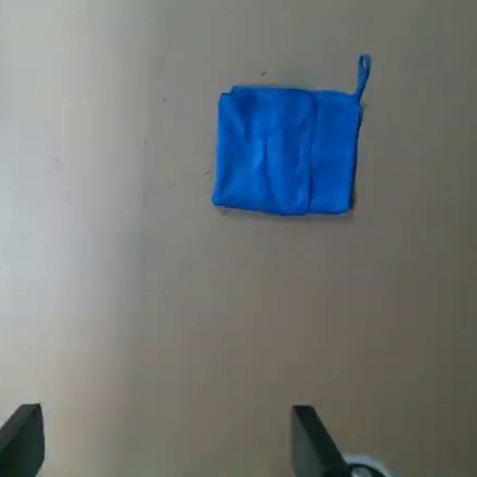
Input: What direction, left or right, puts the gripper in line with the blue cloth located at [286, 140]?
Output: right
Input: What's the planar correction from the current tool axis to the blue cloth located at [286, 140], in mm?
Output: 119 mm right; 159 mm up
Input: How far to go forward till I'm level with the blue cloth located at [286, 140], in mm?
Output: 370 mm
